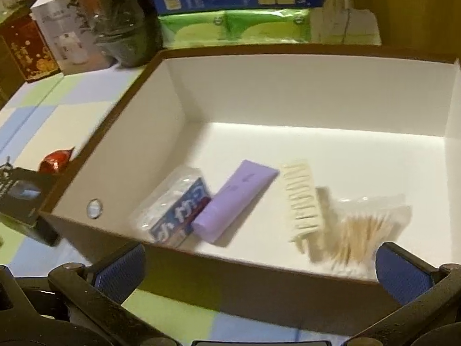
The camera sees the purple tube at a depth of thirty-eight centimetres.
The width of the purple tube is three centimetres.
